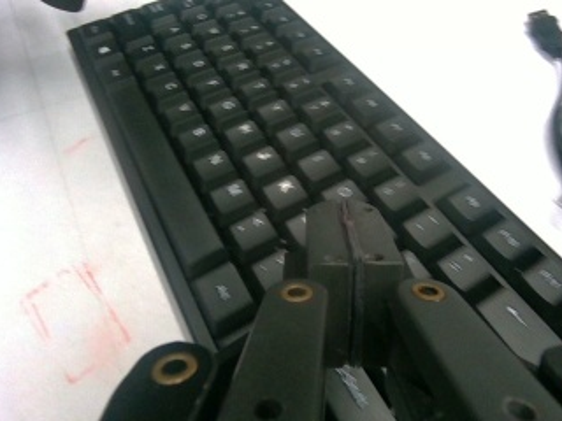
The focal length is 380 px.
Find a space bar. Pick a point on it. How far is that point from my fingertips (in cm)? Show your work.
Where the fingertips would meet: pixel (335, 232), depth ≈ 11.2 cm
Space bar: pixel (190, 230), depth ≈ 14.6 cm
Ahead = object depth - fingertip depth = 14.6 - 11.2 = 3.4 cm
Right of the fingertips ≈ -5.2 cm
Down from the fingertips ≈ 0.1 cm
Total distance = √(ahead² + right² + down²) = √(3.4² + (-5.2)² + 0.1²) = 6.2 cm
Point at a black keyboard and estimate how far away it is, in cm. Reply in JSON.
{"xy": [255, 128], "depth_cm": 17.3}
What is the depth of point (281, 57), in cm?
20.4
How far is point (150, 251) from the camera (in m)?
0.16
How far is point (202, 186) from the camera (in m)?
0.16
